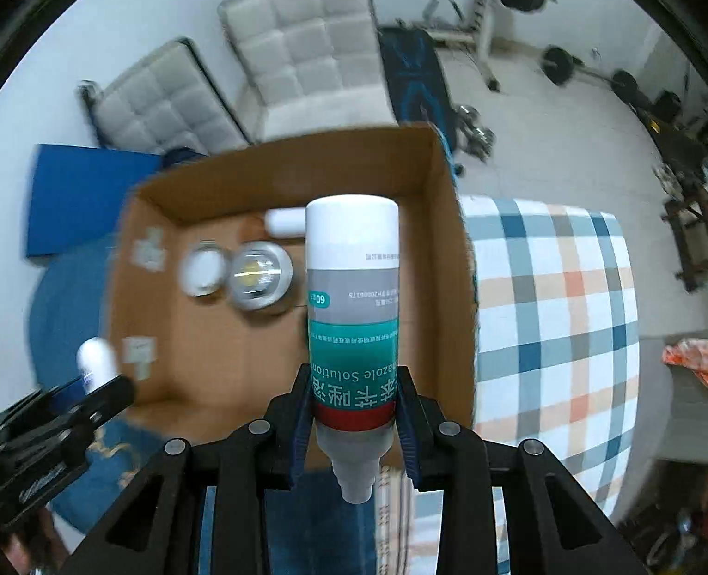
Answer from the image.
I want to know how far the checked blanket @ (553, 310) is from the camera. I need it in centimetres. 25.9 centimetres.
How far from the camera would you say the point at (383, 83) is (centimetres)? 72.7 centimetres.
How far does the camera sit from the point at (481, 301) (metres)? 0.274 metres.
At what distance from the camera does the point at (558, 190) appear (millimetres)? 1018 millimetres.
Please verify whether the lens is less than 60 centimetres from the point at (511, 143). Nope.
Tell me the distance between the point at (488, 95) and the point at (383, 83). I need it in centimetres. 88.4 centimetres.
